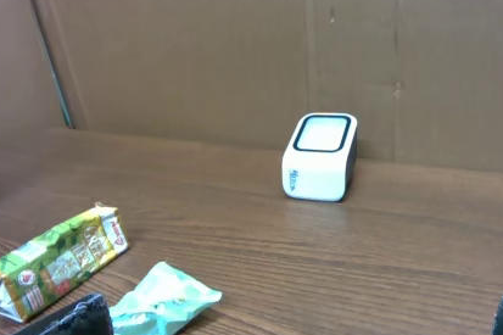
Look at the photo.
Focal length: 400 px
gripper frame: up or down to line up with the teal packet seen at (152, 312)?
For pointing at the teal packet seen at (152, 312), the required vertical shift in the gripper frame is down.
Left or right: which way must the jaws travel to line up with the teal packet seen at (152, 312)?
To reach the teal packet seen at (152, 312), the hand has to go left.
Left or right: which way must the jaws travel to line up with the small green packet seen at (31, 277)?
To reach the small green packet seen at (31, 277), the hand has to go left.
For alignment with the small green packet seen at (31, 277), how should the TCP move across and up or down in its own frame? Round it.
The sideways and vertical offset from the gripper's axis to the small green packet seen at (31, 277) is 25cm left and 17cm down.
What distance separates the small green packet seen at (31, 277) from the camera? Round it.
The range from the camera to the small green packet seen at (31, 277) is 36cm.
